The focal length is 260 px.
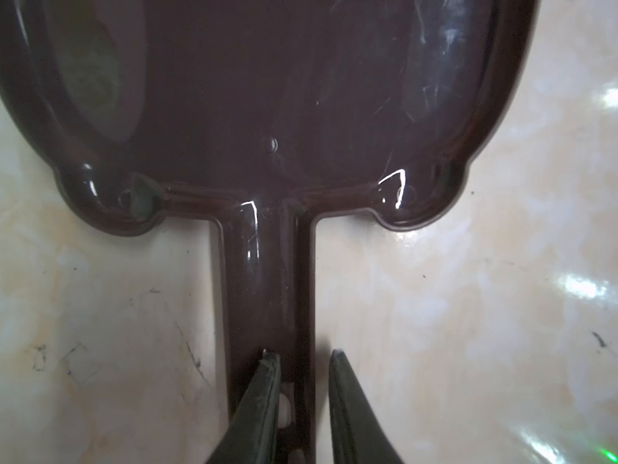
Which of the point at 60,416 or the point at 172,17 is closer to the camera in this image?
the point at 172,17

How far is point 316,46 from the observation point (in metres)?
0.08

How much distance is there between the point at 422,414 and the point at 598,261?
8.8 centimetres

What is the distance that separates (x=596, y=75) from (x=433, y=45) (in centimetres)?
6.4

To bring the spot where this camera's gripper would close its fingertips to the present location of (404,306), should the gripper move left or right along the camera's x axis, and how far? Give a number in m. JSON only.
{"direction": "right", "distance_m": 0.040}

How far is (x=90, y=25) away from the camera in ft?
0.26

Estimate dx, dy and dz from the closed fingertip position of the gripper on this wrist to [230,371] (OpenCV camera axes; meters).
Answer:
(-0.027, 0.003, 0.004)

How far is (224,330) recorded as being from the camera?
98 mm

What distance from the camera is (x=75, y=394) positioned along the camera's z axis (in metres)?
0.10

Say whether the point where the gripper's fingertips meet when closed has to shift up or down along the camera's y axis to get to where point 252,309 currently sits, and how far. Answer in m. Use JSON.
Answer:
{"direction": "up", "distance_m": 0.021}

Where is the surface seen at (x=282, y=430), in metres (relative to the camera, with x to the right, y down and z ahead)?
(-0.011, 0.072, 0.104)

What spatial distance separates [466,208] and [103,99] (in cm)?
13.1

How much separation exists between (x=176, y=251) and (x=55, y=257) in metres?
0.04

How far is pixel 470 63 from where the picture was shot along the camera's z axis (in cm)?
8.8

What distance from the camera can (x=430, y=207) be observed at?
0.291 feet

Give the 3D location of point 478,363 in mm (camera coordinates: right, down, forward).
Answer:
(67, 49, 107)

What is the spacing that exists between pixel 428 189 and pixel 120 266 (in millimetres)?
113

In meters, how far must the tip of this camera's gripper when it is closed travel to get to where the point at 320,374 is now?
0.01

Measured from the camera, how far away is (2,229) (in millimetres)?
90

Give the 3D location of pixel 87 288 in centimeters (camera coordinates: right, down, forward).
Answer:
(-8.3, 1.9, 9.5)

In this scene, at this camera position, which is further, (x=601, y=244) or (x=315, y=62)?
(x=601, y=244)

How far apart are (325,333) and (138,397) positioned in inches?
3.02

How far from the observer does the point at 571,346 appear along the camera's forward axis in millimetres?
109

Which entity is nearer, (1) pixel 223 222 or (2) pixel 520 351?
(1) pixel 223 222

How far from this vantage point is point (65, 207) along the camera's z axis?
0.09 meters
